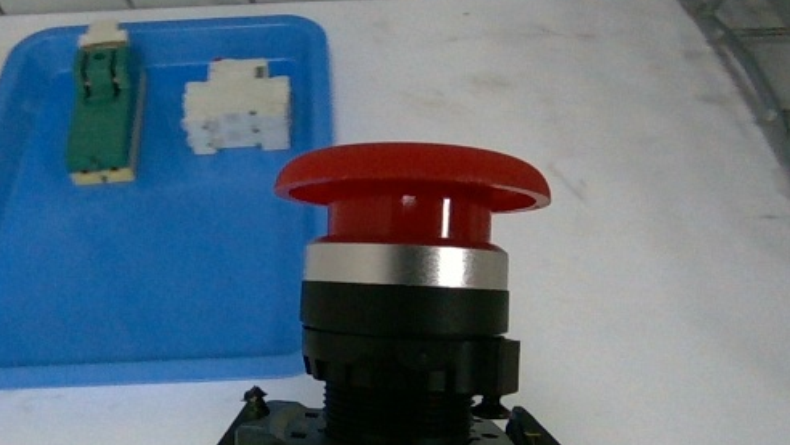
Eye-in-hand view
Q1. Which side edge of the image, right or left, would the blue plastic tray at (154, 278) reach if pushed sideways along the longest route out?
A1. Right

Q2. Does the white breaker block at (233, 110) come after or before the image centre in a right-to-left scan?
A2. After

Q3. Suppose the white breaker block at (233, 110) gets flicked horizontally so it leaves the picture as soon as possible. Does it go left or right?
A3. Left

